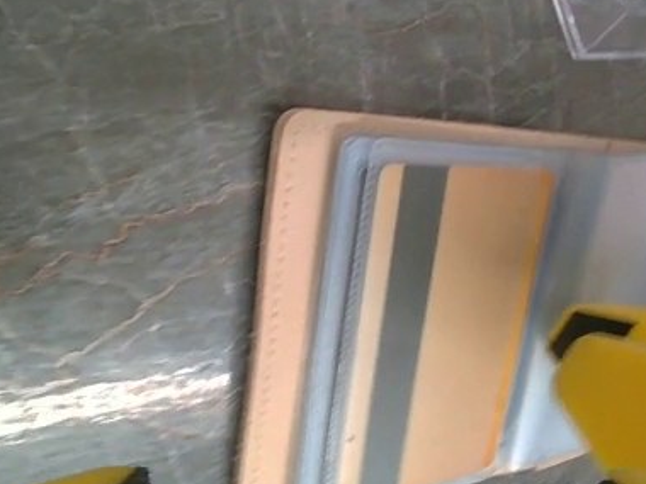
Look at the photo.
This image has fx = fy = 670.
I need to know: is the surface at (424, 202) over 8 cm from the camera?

Yes.

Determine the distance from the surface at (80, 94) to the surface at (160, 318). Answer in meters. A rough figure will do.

~0.05 m.

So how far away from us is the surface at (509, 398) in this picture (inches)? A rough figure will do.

~7 in.

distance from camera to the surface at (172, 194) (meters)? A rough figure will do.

~0.13 m.

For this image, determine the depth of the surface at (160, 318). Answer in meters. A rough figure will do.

~0.13 m.

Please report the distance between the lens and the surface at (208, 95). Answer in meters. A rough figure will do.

~0.13 m.

